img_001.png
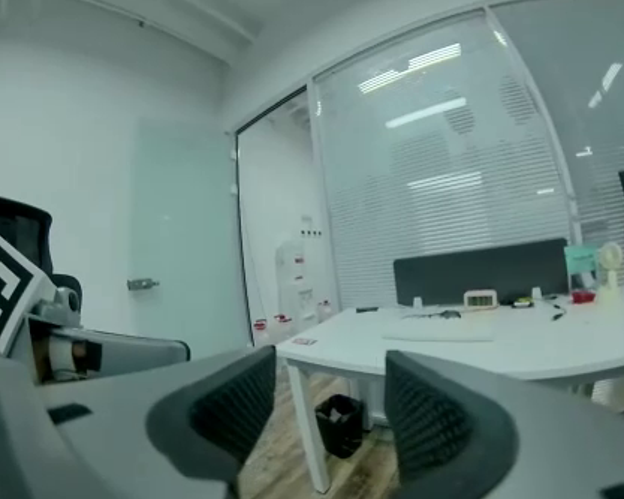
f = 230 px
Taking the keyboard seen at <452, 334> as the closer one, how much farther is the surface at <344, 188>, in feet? 2.3 ft.
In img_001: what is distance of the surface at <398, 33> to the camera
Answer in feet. 3.3 ft.
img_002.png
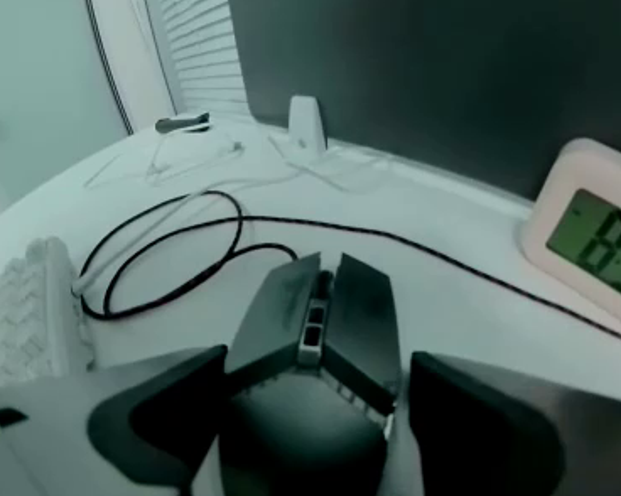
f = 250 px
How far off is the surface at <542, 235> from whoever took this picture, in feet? 0.4 ft.
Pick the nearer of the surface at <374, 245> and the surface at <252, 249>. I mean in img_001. The surface at <374, 245>.
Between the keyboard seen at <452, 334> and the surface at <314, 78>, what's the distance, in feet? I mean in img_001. 5.8 ft.
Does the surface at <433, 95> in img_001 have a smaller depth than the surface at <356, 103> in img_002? No.
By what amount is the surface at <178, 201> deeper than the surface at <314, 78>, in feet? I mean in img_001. 0.7 ft.
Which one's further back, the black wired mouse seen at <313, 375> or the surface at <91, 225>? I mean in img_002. The surface at <91, 225>.
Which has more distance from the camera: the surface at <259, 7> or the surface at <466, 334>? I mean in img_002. The surface at <259, 7>.
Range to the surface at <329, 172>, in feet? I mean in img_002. 0.7 ft.
